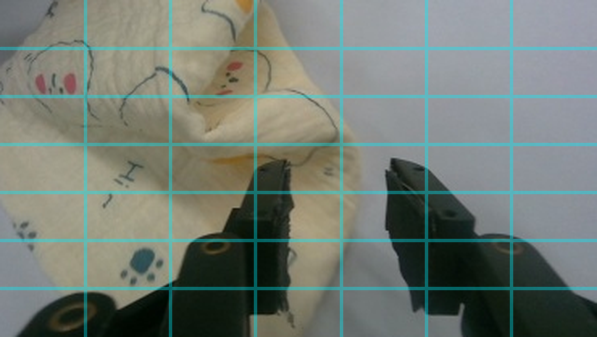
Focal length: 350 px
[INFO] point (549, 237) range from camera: 0.128 m
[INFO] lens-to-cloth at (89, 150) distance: 0.181 m
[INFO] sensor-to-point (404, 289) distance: 0.125 m
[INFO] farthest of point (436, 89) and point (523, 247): Point (436, 89)
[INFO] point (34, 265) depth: 0.151 m
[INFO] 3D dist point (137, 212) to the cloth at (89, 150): 0.049 m
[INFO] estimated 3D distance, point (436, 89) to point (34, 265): 0.197 m
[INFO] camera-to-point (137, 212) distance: 0.159 m
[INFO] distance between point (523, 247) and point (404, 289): 0.066 m
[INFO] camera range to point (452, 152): 0.150 m
